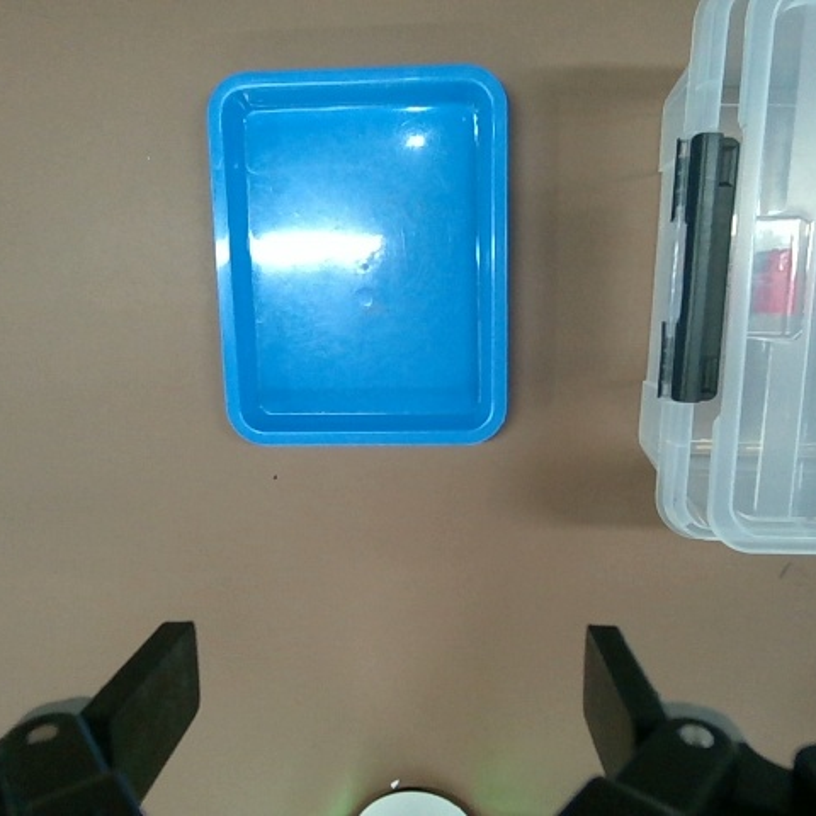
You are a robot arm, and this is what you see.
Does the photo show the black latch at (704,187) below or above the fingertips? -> above
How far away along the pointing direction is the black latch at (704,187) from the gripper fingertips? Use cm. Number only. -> 29.0
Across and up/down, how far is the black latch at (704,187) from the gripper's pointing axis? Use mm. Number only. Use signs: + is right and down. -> (191, -189)
